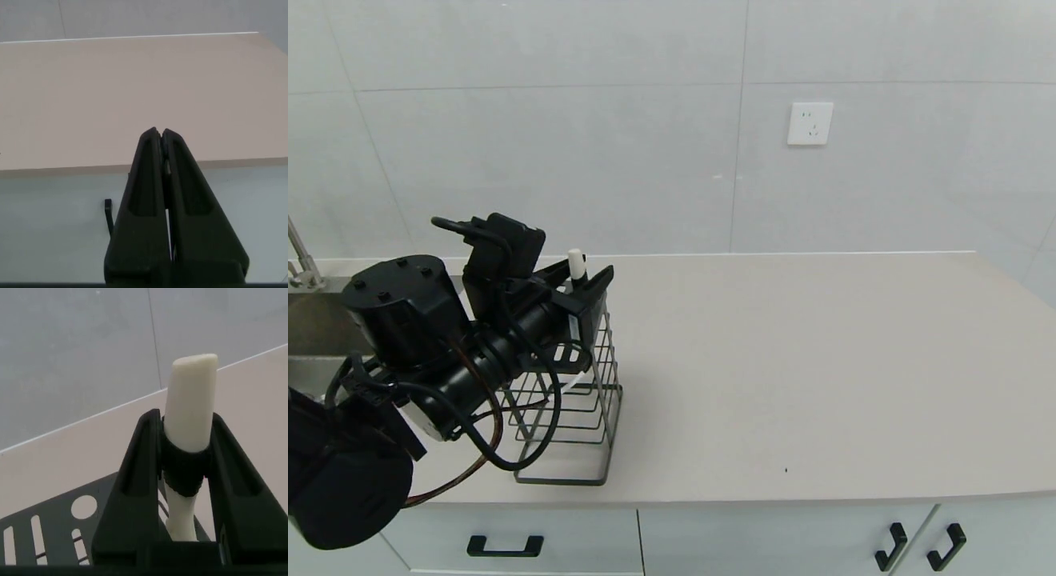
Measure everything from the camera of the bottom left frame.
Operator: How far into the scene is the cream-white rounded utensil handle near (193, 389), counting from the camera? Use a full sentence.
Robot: The cream-white rounded utensil handle near (193, 389) appears at a camera distance of 7.5 cm.
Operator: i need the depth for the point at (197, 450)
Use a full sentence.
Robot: The point at (197, 450) sits 8.6 cm from the camera.
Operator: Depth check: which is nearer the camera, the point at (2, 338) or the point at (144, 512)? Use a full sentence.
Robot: In the depth comparison of the point at (2, 338) and the point at (144, 512), the closer one is the point at (144, 512).
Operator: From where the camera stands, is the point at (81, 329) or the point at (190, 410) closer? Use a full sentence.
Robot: Of the point at (81, 329) and the point at (190, 410), nearest the camera position is the point at (190, 410).
